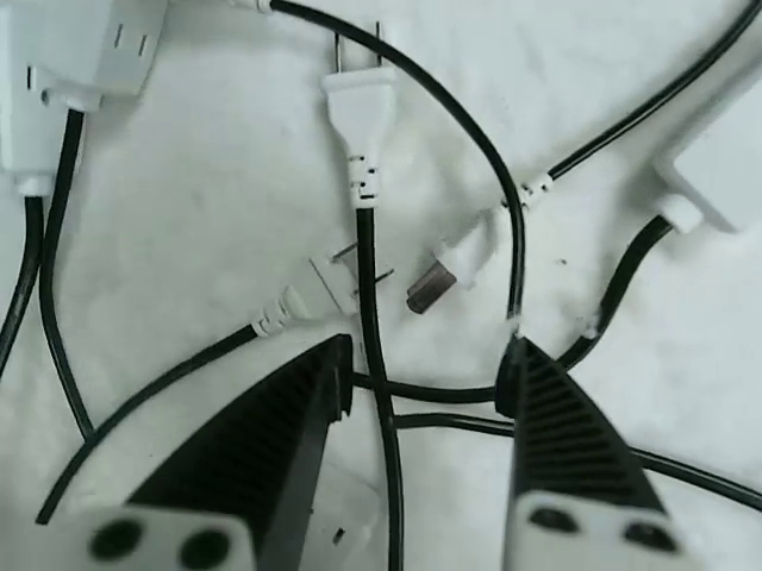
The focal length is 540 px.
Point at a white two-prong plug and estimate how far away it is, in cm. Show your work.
Position in the image: (360, 113)
Opposite edges: (358, 71), (364, 209)
Size in pixels = √((364 - 358)² + (209 - 71)²) = 138 px
Actual size ≈ 3.9 cm
Distance = focal length · actual size / size in pixels = 540 · 3.9 / 138 = 15.3 cm
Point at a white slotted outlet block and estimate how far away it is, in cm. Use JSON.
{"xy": [77, 49], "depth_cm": 15.5}
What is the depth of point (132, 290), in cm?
19.6
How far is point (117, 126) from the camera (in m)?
0.186
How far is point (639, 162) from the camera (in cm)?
15.1
